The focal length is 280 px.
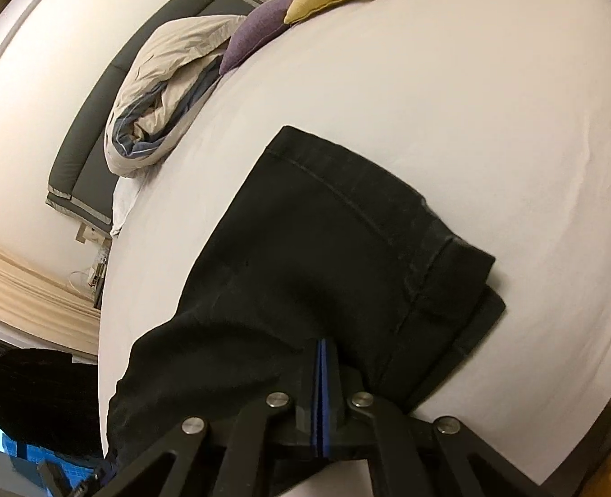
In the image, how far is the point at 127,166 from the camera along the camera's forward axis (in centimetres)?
94.0

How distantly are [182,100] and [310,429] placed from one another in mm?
1251

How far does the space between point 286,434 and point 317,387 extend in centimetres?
2.1

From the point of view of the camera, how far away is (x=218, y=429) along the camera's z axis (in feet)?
0.209

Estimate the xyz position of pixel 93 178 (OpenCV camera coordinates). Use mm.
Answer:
(-1554, -557, 1575)

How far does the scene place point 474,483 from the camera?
0.036m

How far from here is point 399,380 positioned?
0.089 m

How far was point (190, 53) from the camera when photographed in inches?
37.31

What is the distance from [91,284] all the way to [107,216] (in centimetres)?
56.5

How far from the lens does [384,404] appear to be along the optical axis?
0.070 metres

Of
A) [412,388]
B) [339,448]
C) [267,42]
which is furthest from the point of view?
[267,42]

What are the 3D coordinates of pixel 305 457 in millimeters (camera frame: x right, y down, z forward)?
(-1, 55, 59)

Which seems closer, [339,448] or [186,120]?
[339,448]

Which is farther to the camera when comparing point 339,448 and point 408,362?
point 408,362

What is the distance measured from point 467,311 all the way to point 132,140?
118.8 cm

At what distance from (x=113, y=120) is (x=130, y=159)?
208 mm

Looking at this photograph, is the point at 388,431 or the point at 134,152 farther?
the point at 134,152

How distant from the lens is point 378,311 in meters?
0.105

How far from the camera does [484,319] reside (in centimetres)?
8.2

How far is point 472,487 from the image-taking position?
0.035 metres

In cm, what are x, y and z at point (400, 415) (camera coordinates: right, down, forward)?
(2.6, 4.6, 6.5)

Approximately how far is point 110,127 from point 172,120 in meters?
0.273

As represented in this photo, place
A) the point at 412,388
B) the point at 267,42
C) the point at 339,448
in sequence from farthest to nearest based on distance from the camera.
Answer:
the point at 267,42
the point at 412,388
the point at 339,448
